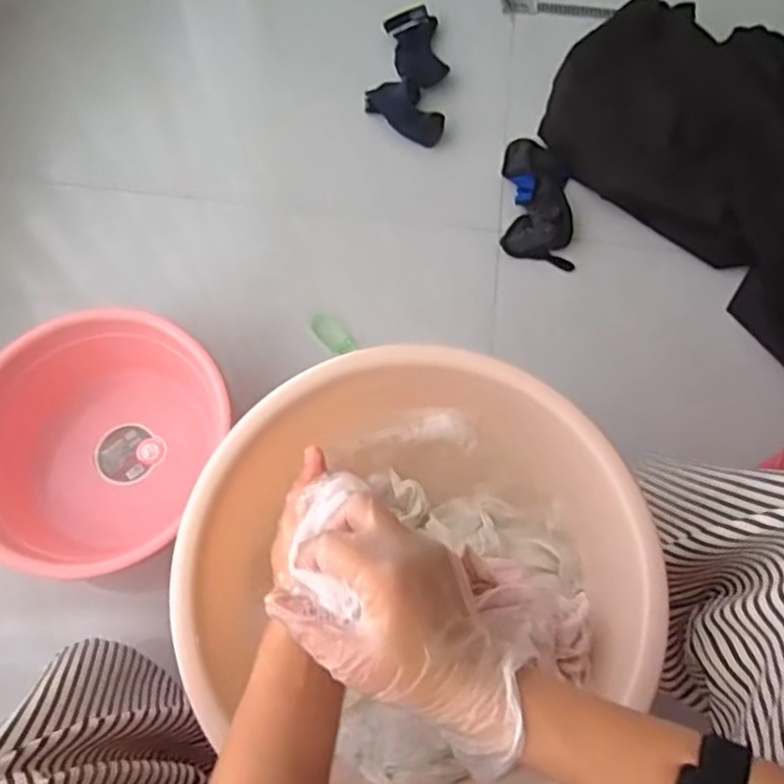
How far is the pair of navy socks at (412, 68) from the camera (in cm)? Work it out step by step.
Edge pixels: (423, 4), (412, 142)
Real size ~ 21.6 cm
Size in pixels = sqrt((423 - 412)**2 + (142 - 4)**2) = 138 px
Focal length ~ 670 px
Depth = focal length * real size / size in pixels = 670 * 21.6 / 138 = 104.9 cm
